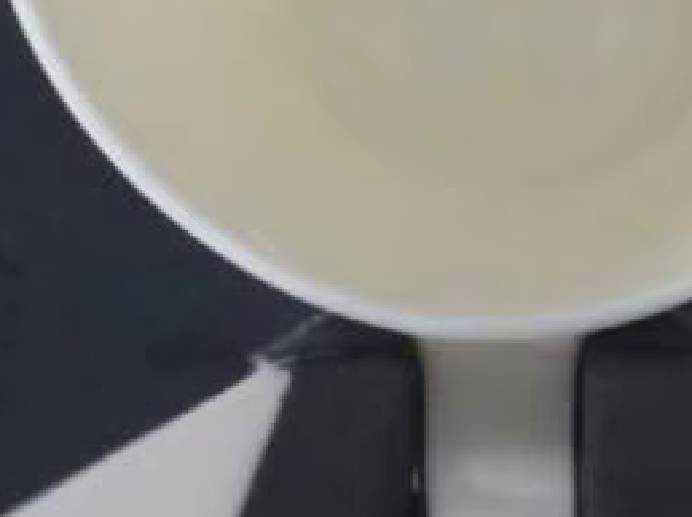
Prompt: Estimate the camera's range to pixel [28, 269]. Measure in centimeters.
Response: 27.7 centimeters.

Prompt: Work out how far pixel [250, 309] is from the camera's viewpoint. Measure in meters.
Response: 0.272 meters.

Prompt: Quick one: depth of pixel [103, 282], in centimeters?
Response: 27.5 centimeters.

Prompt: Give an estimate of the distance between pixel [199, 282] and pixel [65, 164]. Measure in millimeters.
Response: 29 millimeters.

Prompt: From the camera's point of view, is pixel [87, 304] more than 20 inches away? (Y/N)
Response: N.

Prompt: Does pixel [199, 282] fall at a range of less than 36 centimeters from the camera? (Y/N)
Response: Y.

